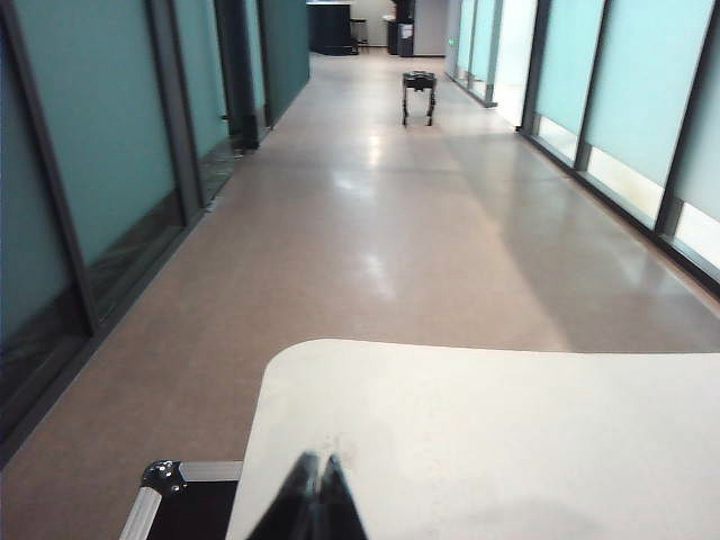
Can you tell how far the spot at pixel (74,38) is from the camera? Use m. Roughly is fine. Just the number. -> 1.6
Can you tell me which is farther away, the spot at pixel (34,348) or the spot at pixel (176,164)? -> spot at pixel (176,164)
Depth-wise, the spot at pixel (548,88) or the spot at pixel (348,214): which comes first? -> spot at pixel (348,214)
Who's farther from the camera here, the spot at pixel (395,403) or the spot at pixel (611,126)? -> spot at pixel (611,126)
Checking: how far is the spot at pixel (176,164) from the spot at pixel (611,126)? Use m. Roughly is fine. Just the number. -> 2.2
In three-dimensional space, how far apart are the spot at pixel (34,348) and the spot at pixel (548,88)? Use m. Roughly is fine. Just the number. -> 3.3
